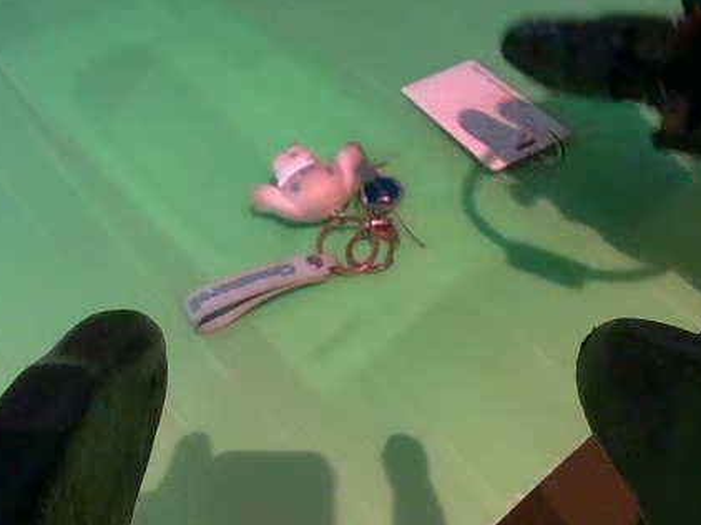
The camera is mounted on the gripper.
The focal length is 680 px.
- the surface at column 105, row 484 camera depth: 7.4 cm.
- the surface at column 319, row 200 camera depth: 30.5 cm.
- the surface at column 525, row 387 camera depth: 27.4 cm.
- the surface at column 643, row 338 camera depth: 9.0 cm.
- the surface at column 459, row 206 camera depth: 32.9 cm.
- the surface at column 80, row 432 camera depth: 6.7 cm.
